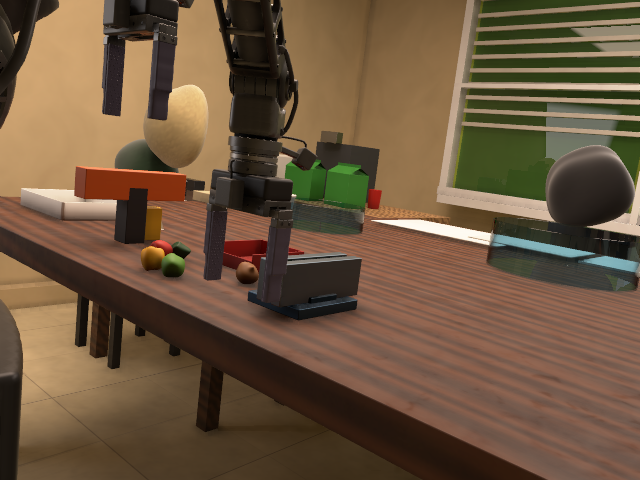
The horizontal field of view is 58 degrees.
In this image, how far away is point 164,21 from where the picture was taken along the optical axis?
2.443ft

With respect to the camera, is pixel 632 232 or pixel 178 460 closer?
pixel 178 460

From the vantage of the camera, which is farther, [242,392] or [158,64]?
[242,392]

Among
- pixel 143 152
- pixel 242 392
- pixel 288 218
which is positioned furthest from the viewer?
pixel 143 152

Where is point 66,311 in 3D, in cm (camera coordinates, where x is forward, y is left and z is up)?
(328.1, 143.9, -40.6)

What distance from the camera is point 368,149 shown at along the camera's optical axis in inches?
128.53

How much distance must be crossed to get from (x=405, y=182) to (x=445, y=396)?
4.29 meters

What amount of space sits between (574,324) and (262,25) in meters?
0.79

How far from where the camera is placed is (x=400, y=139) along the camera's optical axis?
4876 millimetres

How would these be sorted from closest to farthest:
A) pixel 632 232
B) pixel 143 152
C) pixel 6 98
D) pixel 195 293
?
pixel 6 98 < pixel 195 293 < pixel 143 152 < pixel 632 232

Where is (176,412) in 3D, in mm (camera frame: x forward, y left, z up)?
(2244, 557, -670)

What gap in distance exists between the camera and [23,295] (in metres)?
3.23

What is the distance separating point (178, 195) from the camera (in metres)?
1.39

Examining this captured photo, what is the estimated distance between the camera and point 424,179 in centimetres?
473.1

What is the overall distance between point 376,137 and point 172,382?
3.16m

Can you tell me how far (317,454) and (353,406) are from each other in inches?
60.14

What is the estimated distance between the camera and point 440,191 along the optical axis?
14.279 feet

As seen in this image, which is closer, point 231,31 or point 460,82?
point 231,31

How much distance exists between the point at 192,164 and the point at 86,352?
1667mm

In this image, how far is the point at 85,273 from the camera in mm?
1064

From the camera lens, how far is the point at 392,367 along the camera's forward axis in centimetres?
73.1

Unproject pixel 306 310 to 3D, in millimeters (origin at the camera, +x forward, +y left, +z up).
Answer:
(890, 21, -109)

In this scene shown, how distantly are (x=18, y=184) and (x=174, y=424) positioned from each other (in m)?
1.82
